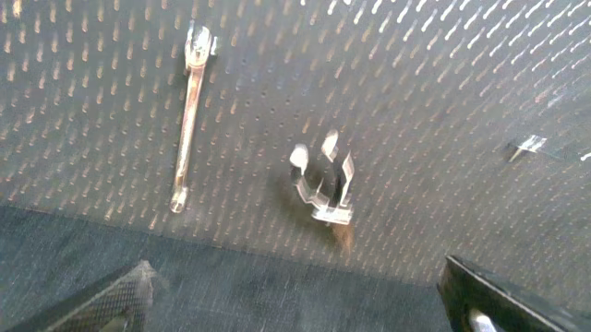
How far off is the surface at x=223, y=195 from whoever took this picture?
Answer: ~0.355 metres.
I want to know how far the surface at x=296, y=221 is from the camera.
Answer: ~0.377 metres.
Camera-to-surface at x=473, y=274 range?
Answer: ~0.079 metres.
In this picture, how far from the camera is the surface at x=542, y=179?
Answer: ~0.361 metres.
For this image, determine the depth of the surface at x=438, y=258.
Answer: ~0.415 metres.
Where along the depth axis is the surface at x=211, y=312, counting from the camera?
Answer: ~0.315 metres.
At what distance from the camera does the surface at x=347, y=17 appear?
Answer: ~0.271 metres.
